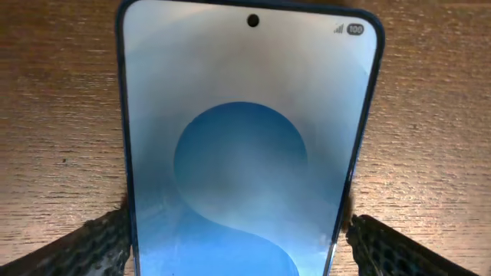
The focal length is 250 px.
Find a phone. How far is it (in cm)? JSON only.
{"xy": [248, 73], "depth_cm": 7.5}
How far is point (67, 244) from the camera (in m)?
0.066
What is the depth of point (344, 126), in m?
0.082
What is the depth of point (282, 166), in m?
0.085
